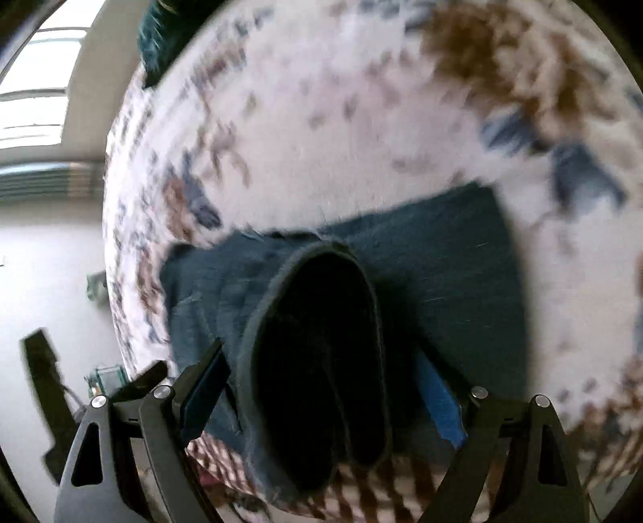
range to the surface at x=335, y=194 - 15.3 centimeters
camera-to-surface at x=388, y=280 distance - 13.6 centimeters
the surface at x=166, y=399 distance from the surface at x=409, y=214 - 14.1 centimeters
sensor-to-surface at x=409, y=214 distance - 12.8 centimeters
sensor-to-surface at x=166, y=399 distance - 6.3 centimeters
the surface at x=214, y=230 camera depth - 23.4 centimeters
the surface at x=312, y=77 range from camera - 15.6 centimeters
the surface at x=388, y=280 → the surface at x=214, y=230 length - 18.2 centimeters
